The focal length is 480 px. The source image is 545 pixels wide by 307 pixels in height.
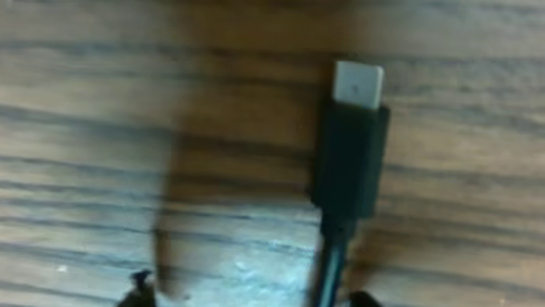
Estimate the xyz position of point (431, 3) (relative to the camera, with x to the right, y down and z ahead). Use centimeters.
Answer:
(2.7, -2.5, 8.1)

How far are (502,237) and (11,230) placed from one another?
0.332 feet

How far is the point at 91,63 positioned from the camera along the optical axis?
85 mm

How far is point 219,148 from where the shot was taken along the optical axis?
9.2cm

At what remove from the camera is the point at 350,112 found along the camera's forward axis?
83 mm

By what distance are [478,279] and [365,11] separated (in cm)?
6.2

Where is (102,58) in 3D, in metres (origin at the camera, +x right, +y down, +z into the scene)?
(-0.030, -0.017, 0.085)

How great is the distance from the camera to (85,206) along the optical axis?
97 mm

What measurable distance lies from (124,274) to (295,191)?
0.137ft

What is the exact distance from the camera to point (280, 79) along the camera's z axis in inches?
3.40

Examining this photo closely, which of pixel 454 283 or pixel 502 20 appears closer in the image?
pixel 502 20

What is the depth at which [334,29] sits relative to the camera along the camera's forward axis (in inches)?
3.26

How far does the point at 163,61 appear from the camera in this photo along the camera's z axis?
8.5cm

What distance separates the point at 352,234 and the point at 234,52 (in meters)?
0.043

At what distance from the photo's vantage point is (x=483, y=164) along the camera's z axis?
0.093m

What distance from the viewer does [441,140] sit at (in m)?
0.091

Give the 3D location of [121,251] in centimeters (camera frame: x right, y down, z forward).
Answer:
(-3.2, 2.0, 10.1)

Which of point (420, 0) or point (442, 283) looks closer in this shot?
point (420, 0)

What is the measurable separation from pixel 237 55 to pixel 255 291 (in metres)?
0.051

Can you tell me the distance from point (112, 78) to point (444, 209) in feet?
0.225

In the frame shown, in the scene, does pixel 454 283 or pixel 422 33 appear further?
pixel 454 283
